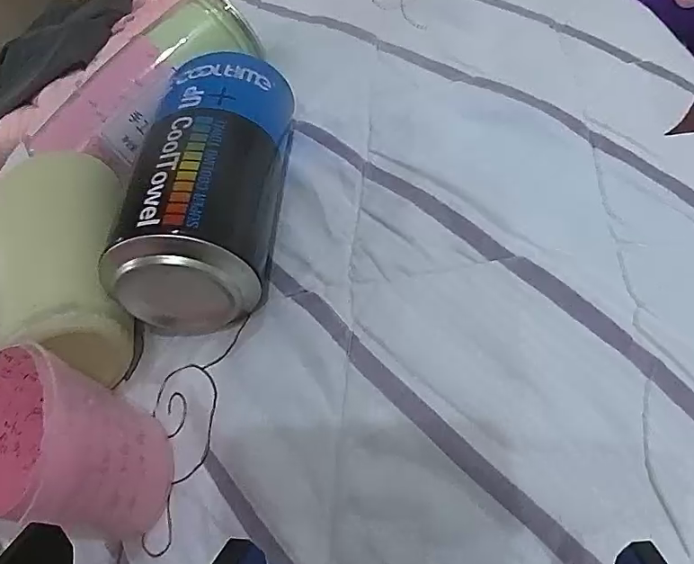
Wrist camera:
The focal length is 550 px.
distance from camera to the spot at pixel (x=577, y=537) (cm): 13.0
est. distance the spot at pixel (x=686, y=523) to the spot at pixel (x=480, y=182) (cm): 14.1
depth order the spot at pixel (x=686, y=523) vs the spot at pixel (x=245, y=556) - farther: spot at pixel (x=686, y=523)
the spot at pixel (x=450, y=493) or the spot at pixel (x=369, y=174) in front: spot at pixel (x=450, y=493)
